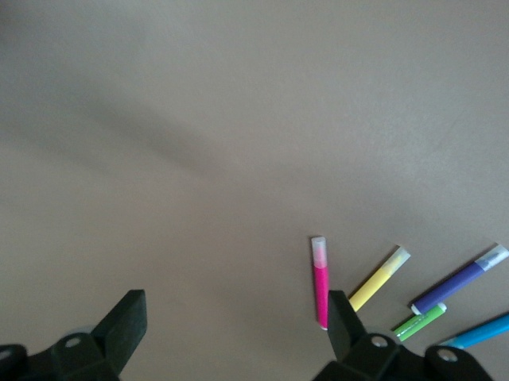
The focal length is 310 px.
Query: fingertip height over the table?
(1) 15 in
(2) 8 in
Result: (2) 8 in
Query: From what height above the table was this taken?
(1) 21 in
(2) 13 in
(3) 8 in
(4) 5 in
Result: (2) 13 in
